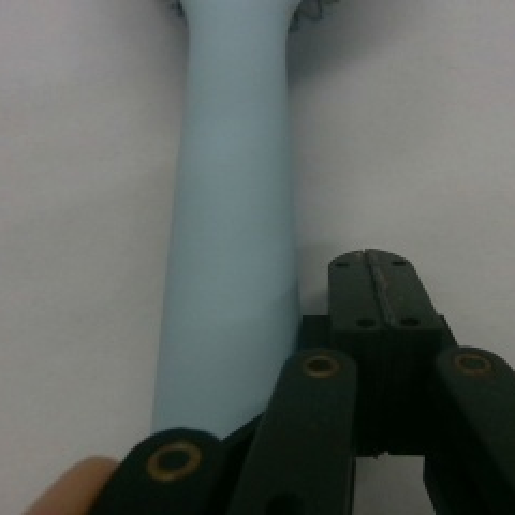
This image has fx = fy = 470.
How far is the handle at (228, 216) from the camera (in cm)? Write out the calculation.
Real span ≈ 2.1 cm
Edges: (174, 212), (292, 221)
Span in pixels = √((292 − 174)² + (221 − 212)²) = 118 px
Distance = focal length × real span ÷ span in pixels = 470 × 2.1 ÷ 118 = 8.4 cm
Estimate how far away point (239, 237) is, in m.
0.079
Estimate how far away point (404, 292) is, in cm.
8.2
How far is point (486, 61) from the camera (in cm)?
12.9
